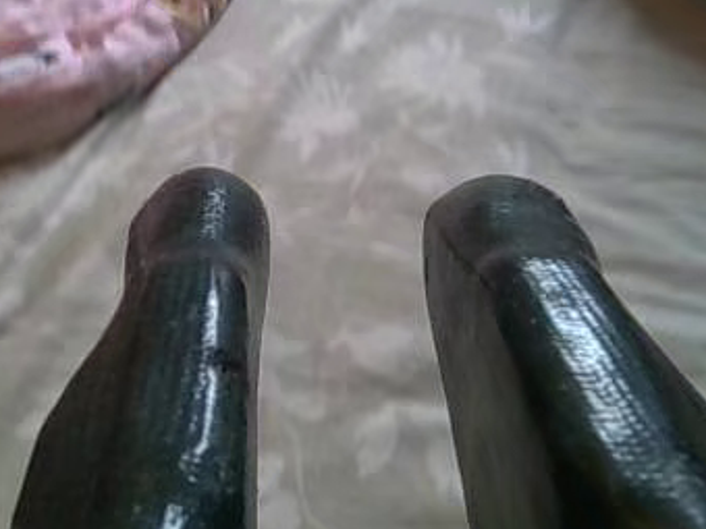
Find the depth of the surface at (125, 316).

7.4 centimeters

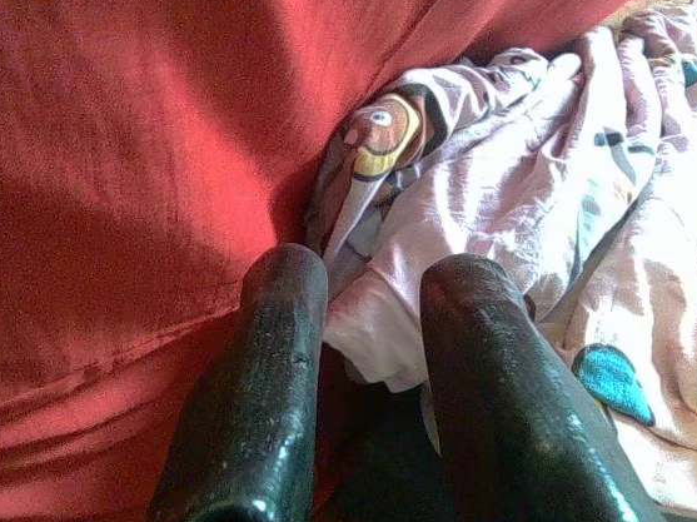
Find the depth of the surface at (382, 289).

30.1 centimeters

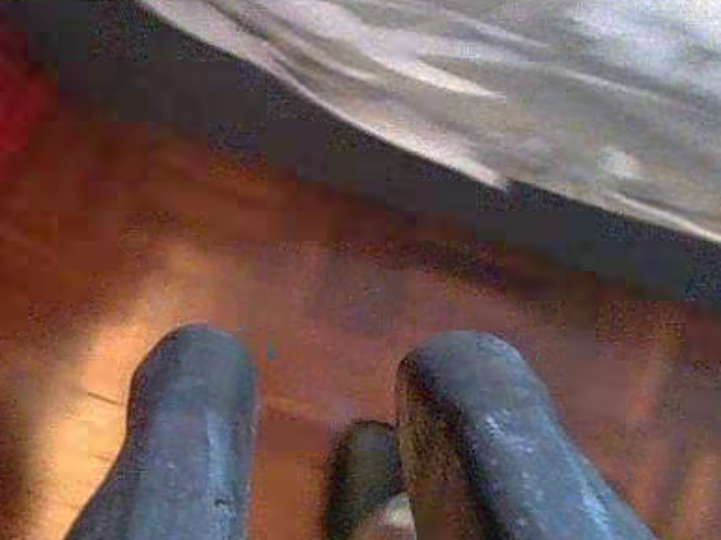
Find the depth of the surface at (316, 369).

66.1 centimeters

